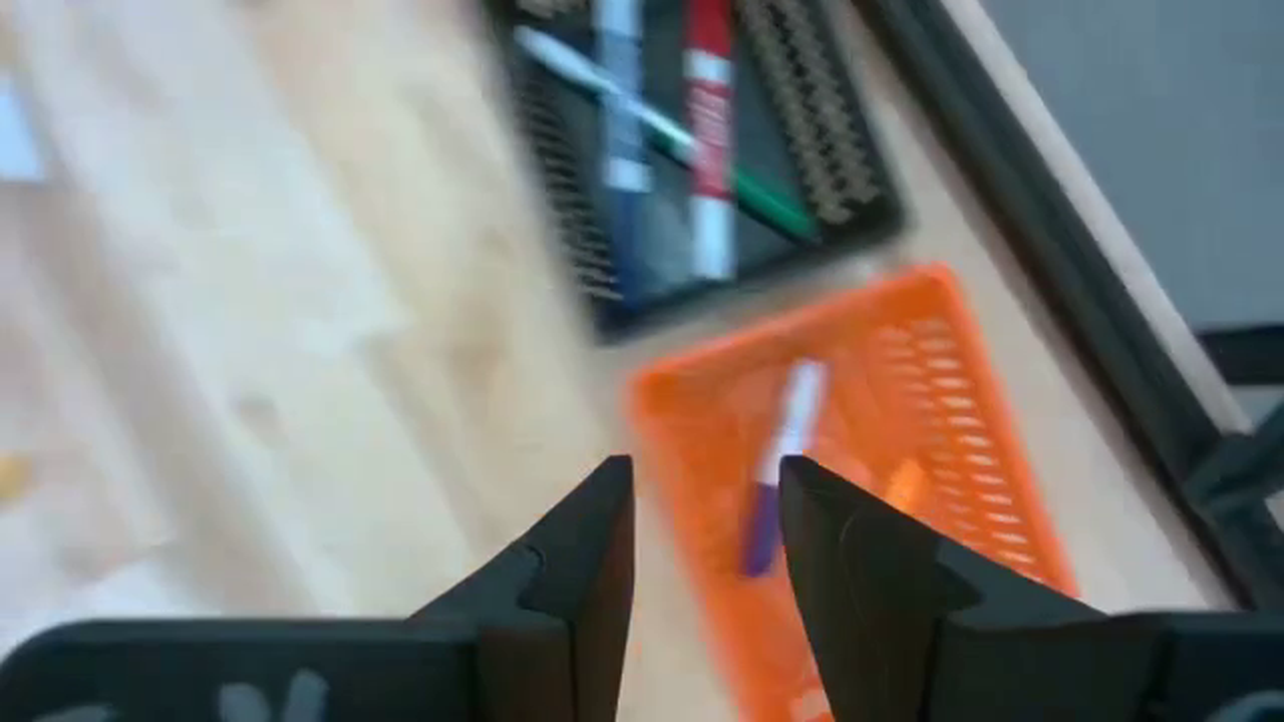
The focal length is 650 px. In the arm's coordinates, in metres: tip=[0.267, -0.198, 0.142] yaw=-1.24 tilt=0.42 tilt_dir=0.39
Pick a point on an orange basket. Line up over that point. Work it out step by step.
Orange basket: at (915, 438)
Spot straight below the gripper: (681, 433)
Error right in the picture ≈ 0.092 m
Error up in the picture ≈ -0.002 m
Picture right, in the arm's axes = (cos(yaw), sin(yaw)) = (cos(-1.24), sin(-1.24)) = (0.325, -0.946)
Picture up, in the arm's axes = (-sin(yaw), cos(yaw)) = (0.946, 0.325)
Move = error right × picture right + error up × picture up = 0.092 × (0.325, -0.946) + (-0.002) × (0.946, 0.325) = (0.028, -0.088) m
New position = tip + move = (0.267, -0.198) + (0.028, -0.088) = (0.295, -0.286) m
Distance to move = √(0.028² + (-0.088)²) = 0.092 m
Lined up before the move (within 0.02 m)? 0.092 ≥ 0.02, so no
